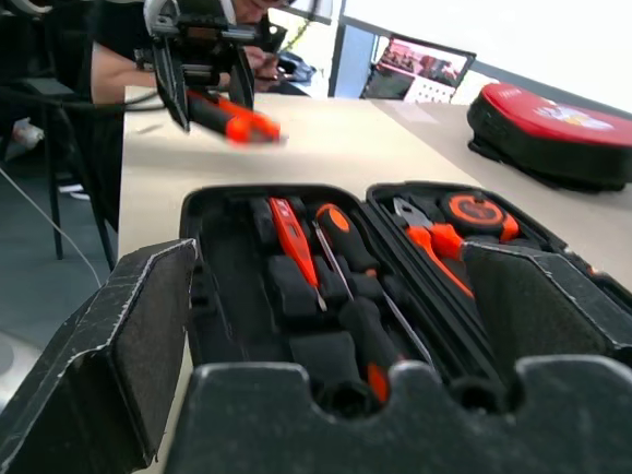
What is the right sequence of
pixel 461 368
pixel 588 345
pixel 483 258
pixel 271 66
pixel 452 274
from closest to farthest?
1. pixel 588 345
2. pixel 483 258
3. pixel 461 368
4. pixel 452 274
5. pixel 271 66

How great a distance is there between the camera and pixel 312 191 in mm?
353

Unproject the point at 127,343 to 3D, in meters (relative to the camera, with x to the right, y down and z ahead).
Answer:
(-0.027, 0.015, 0.061)

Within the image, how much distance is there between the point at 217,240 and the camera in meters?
0.310

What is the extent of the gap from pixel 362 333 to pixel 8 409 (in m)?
0.190

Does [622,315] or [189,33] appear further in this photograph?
[189,33]

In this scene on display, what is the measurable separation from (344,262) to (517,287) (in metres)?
0.215

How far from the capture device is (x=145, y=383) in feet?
0.212

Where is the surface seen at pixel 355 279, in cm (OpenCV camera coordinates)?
(2.4, 2.6, 27.1)

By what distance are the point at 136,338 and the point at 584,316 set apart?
6.6 centimetres

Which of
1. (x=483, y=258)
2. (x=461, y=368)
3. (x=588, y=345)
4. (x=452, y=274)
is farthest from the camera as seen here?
(x=452, y=274)

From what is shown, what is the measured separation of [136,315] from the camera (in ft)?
0.211

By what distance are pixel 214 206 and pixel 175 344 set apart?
25.6cm

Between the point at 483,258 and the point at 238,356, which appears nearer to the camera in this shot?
the point at 483,258

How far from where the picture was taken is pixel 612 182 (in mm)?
509

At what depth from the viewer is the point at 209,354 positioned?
0.217 m

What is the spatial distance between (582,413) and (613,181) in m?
0.563

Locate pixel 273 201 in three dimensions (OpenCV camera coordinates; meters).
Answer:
(-0.033, -0.028, 0.335)

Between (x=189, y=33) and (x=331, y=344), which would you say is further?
(x=189, y=33)

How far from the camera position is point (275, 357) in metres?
0.227

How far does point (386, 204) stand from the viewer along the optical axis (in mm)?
380

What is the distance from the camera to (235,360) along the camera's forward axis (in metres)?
0.219

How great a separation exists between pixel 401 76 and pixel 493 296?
1024 mm
